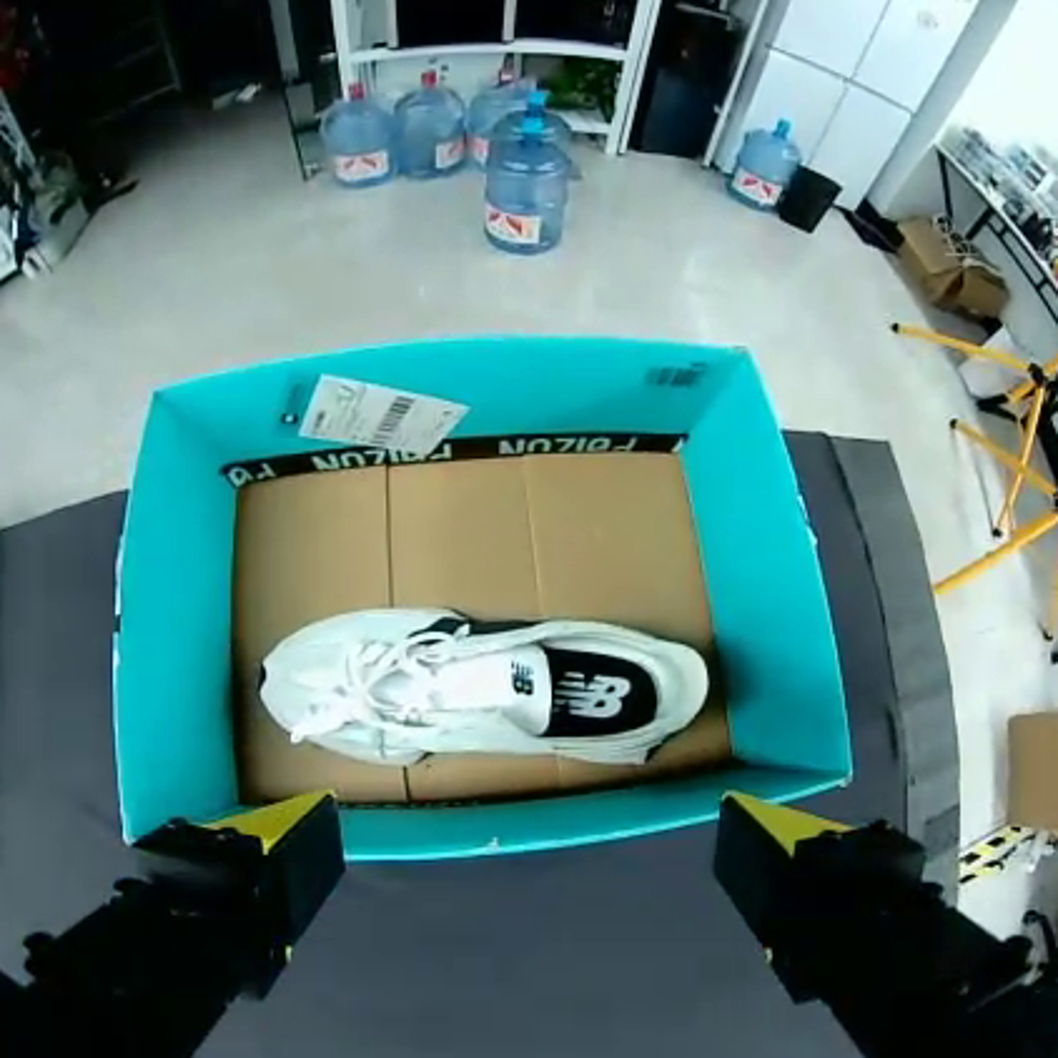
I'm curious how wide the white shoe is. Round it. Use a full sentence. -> The true width of the white shoe is 8 centimetres.
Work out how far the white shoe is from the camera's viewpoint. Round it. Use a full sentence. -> The range from the camera to the white shoe is 30 centimetres.
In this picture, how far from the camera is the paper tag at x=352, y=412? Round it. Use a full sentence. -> The depth at the paper tag at x=352, y=412 is 34 centimetres.
